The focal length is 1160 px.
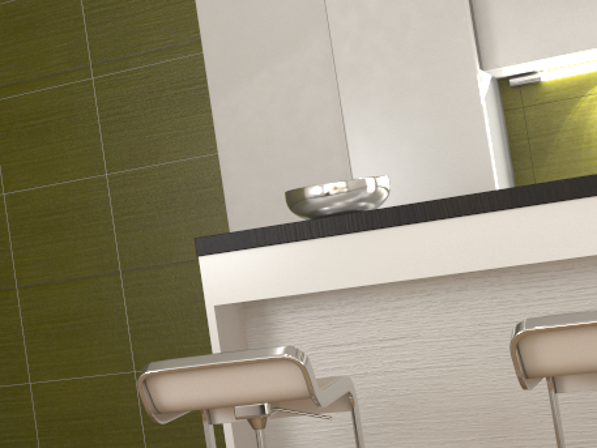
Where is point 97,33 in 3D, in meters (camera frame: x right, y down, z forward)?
(-0.85, -0.81, 4.84)

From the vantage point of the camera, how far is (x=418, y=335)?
325 centimetres

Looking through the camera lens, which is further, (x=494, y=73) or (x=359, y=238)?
(x=494, y=73)

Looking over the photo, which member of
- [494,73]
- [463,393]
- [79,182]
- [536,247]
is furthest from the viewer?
[79,182]

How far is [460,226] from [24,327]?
2609mm

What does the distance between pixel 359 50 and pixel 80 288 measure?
1560 millimetres

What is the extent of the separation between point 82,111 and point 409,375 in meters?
2.21

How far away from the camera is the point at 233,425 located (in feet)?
10.6

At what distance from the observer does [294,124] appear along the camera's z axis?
4.57 meters

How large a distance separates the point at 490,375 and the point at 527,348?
34.0 inches

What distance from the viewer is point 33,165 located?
497cm

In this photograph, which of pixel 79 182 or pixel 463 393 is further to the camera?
pixel 79 182

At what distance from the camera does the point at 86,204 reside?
4.88m

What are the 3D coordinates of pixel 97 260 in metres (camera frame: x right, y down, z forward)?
(-0.85, 0.16, 4.87)

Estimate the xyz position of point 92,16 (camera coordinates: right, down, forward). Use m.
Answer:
(-0.87, -0.88, 4.85)

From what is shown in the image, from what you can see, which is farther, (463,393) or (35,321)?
(35,321)

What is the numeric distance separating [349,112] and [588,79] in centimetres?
96

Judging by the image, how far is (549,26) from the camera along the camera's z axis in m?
4.37

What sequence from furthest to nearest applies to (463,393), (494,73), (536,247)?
(494,73)
(463,393)
(536,247)

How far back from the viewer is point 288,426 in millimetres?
3388

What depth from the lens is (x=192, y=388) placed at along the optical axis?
2592mm

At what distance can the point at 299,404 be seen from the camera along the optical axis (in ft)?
9.54

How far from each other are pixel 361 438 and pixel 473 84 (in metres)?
1.87
